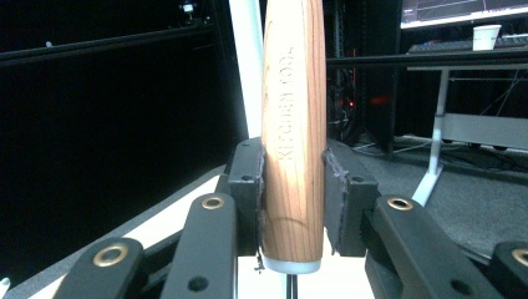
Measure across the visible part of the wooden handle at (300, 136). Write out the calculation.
True span ≈ 2.2 cm
Endpoints: (261, 136), (325, 137)
Apparent span = √((325 - 261)² + (137 - 136)²) = 64 px
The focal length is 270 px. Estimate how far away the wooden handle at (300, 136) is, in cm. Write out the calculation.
Depth = focal length × true span / apparent span = 270 × 2.2 / 64 = 9.3 cm
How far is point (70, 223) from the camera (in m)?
1.07
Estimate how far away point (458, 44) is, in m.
1.14
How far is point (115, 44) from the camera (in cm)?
105.9
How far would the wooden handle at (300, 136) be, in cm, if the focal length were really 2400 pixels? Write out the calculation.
Depth = focal length × true span / apparent span = 2400 × 2.2 / 64 = 82.5 cm
